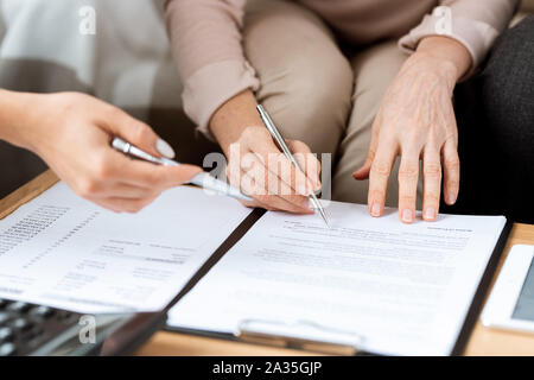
What's the distance to the point at column 11, row 325 from the camera position? Answer: 79.1 centimetres
Is distance camera to the clipboard at column 320, row 344 smaller than 100 centimetres? Write 1 for yes and 0 for no. Answer: 1
Work out how far the contract document at column 349, row 280 is from the camera's viewpoint. Answer: 85.6 centimetres
What's the distance from my viewpoint to the silver pen at column 167, row 162? Answer: 87.2 centimetres
